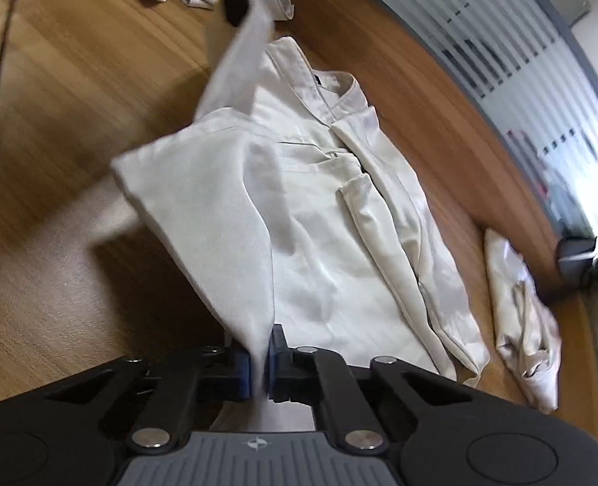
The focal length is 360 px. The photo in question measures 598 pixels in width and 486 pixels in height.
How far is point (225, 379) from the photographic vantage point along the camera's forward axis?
9.0cm

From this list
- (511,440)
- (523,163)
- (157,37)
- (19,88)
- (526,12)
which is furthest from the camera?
(523,163)

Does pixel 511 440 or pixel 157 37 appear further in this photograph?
pixel 157 37

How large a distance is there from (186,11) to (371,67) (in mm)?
288

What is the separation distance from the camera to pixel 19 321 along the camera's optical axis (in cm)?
14.6

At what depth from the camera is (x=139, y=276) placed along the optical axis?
20.3 cm

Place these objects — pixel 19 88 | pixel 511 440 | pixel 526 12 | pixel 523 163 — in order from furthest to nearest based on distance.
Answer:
pixel 523 163, pixel 526 12, pixel 19 88, pixel 511 440

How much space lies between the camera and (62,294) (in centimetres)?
16.8

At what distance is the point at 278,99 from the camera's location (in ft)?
1.18

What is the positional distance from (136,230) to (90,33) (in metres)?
0.22

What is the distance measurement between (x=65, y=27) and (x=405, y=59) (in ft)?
1.50

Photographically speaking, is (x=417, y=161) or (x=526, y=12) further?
(x=417, y=161)

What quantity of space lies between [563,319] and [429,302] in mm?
508

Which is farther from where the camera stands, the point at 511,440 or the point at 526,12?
the point at 526,12

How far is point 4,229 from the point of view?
0.517 feet

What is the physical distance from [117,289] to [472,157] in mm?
567

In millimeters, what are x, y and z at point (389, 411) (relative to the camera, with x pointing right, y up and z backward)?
(21, -37, -73)

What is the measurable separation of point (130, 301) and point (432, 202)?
45.9 cm

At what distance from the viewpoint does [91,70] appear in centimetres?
24.5

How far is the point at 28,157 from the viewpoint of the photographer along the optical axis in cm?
18.3

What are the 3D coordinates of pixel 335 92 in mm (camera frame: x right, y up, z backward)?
(54, 207, -472)

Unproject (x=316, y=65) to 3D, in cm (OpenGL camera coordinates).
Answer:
(3.1, 26.5, -50.0)

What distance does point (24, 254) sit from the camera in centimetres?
16.2
